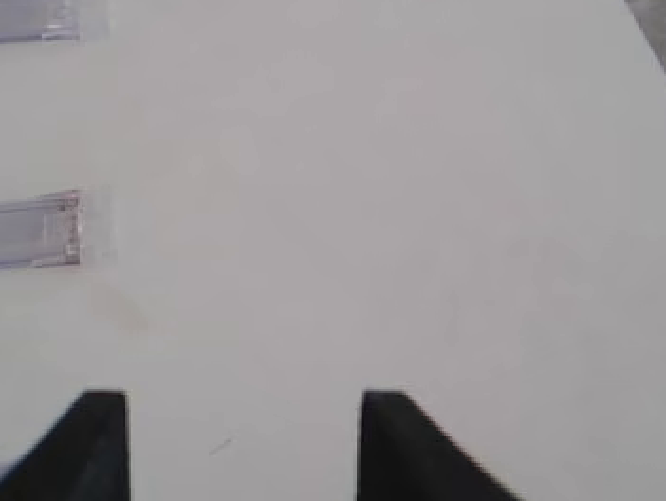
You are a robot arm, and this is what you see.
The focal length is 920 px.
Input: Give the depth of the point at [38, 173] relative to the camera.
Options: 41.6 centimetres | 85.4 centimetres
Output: 41.6 centimetres
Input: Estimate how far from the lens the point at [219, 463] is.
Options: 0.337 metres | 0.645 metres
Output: 0.337 metres
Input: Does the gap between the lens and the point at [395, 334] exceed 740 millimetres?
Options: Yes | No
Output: No
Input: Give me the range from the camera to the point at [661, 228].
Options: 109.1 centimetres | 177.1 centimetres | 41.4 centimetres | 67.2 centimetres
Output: 41.4 centimetres
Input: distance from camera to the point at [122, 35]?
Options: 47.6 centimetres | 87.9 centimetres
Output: 47.6 centimetres
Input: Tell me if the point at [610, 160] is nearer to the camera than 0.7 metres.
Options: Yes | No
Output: Yes
